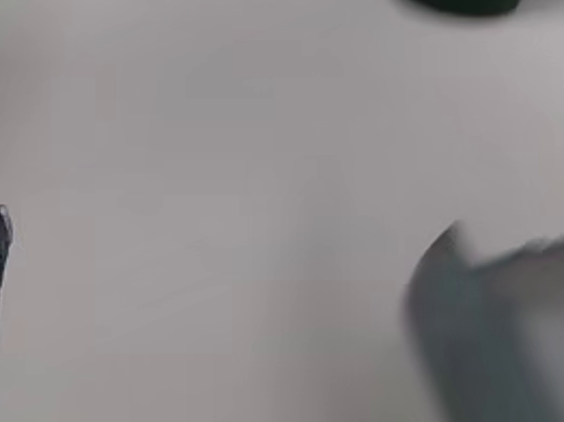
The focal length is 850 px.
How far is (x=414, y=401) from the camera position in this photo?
0.208m

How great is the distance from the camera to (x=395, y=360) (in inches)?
8.53

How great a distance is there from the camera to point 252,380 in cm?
20.9

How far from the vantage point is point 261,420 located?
0.199 metres

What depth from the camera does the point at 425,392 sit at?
0.210 metres

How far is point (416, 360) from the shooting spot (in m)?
0.217

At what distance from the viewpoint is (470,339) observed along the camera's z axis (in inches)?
7.98
